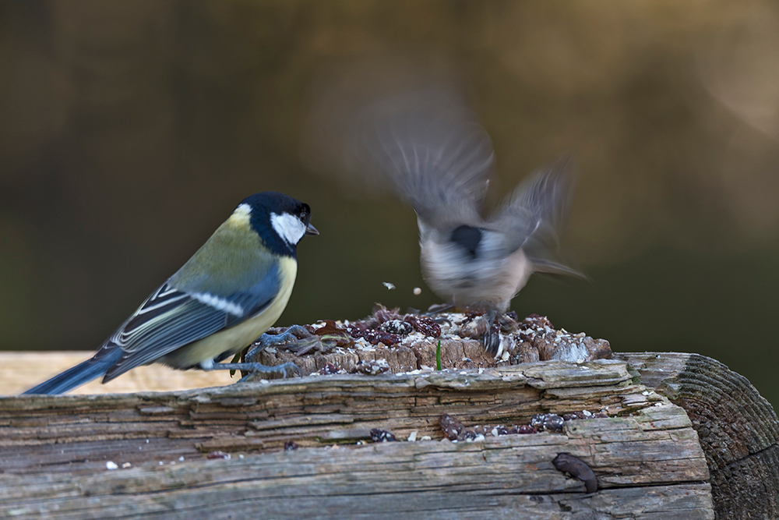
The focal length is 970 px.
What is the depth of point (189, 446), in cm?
31.1
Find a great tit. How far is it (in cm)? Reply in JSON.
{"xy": [209, 299], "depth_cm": 38.7}
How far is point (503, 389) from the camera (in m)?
0.333
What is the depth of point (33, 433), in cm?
30.6
